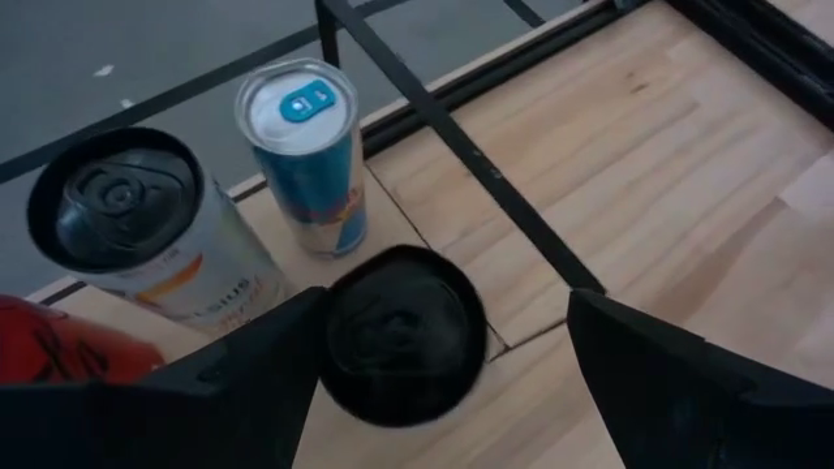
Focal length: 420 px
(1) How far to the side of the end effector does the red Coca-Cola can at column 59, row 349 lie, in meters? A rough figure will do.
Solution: Just about 0.16 m left.
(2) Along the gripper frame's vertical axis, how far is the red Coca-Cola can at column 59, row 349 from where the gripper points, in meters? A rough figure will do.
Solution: Move 0.05 m down.
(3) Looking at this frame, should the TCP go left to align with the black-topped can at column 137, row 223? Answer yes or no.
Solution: yes
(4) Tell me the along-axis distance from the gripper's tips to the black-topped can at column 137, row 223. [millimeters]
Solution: 33 mm from the fingertips.
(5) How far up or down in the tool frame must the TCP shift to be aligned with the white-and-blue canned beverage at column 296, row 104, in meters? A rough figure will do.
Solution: It's 0.05 m up.
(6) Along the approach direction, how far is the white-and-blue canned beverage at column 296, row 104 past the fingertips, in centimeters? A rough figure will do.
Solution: Approximately 10 cm.
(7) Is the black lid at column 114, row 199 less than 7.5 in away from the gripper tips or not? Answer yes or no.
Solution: yes
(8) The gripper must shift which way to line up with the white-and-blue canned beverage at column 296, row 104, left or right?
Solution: Left, judging by the image.
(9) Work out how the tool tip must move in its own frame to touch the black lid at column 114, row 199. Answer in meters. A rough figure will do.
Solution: It's 0.11 m left, 0.02 m up and 0.04 m forward in the gripper's frame.
